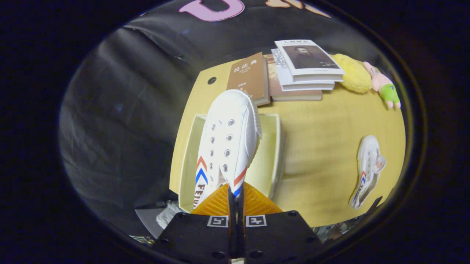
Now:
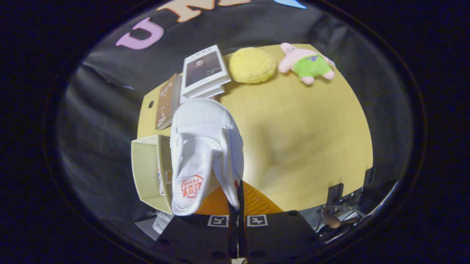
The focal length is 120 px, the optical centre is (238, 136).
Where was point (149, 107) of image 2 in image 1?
[209, 83]
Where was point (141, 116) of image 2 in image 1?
[193, 91]
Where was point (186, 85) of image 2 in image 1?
[295, 67]
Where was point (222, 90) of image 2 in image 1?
[332, 87]
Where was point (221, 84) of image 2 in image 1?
[335, 81]
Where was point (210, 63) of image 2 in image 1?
[319, 55]
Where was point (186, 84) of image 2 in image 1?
[295, 66]
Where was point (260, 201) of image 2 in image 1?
on the gripper
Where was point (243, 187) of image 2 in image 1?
on the gripper
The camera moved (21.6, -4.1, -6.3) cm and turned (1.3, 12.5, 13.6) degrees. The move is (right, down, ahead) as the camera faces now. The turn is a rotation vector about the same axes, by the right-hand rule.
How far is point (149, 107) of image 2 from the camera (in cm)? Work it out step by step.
Same point in image 1: (209, 83)
Lens distortion: too large to triangulate
Depth ≈ 58.9 cm
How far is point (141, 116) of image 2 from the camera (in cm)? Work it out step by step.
Same point in image 1: (193, 91)
Lens distortion: too large to triangulate
Depth ≈ 61.6 cm
